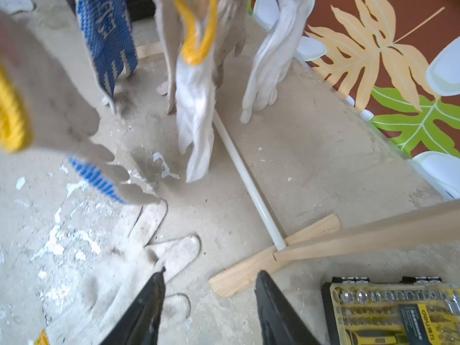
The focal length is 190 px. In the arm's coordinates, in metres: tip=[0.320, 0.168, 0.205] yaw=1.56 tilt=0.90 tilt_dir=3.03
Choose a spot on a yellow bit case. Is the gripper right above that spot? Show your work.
Yellow bit case: pixel (405, 313)
Where the gripper would land: (192, 271)
Gap right in the image: about 0.269 m
Gap up in the image: about -0.043 m
Image right, in the arm's axes = (cos(yaw), sin(yaw)) = (cos(1.56), sin(1.56)) = (0.011, 1.000)
Image up, in the arm's axes = (-sin(yaw), cos(yaw)) = (-1.000, 0.011)
Move = gap right * image right + gap up * image up = 0.269 * (0.011, 1.000) + (-0.043) * (-1.000, 0.011) = (0.046, 0.269) m
New position = tip + move = (0.320, 0.168) + (0.046, 0.269) = (0.366, 0.437) m
Length of the move = sqrt(0.046^2 + 0.269^2) = 0.273 m
Lined up (within 0.02 m)? 0.273 >= 0.02, so no
